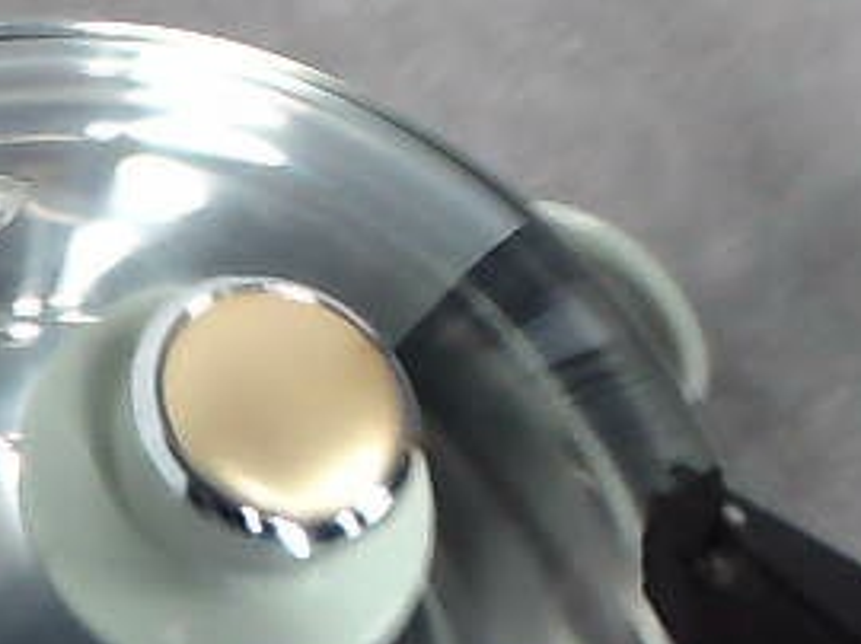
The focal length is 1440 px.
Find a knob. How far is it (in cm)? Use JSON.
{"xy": [243, 476], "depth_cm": 21.0}
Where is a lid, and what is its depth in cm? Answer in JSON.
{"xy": [23, 483], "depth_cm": 23.2}
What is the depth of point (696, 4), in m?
0.63
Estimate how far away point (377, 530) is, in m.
0.23
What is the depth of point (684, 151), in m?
0.57
